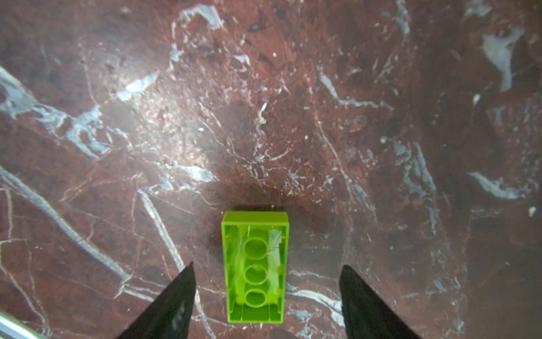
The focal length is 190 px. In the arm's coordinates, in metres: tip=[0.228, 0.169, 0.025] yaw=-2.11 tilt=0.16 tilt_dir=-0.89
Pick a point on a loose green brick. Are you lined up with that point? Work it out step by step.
Loose green brick: pixel (255, 267)
Where the gripper would land: (267, 264)
Offset right in the image ~ -0.007 m
Offset up in the image ~ -0.003 m
Image right, in the arm's axes = (cos(yaw), sin(yaw)) = (cos(-2.11), sin(-2.11)) = (-0.513, -0.858)
Image up, in the arm's axes = (-sin(yaw), cos(yaw)) = (0.858, -0.513)
Move = offset right * image right + offset up * image up = -0.007 * (-0.513, -0.858) + (-0.003) * (0.858, -0.513) = (0.001, 0.008) m
Goal = tip + move = (0.228, 0.169) + (0.001, 0.008) = (0.229, 0.177) m
Length of the move = sqrt(0.001**2 + 0.008**2) = 0.008 m
Lined up (within 0.02 m)? 0.008 < 0.02, so yes
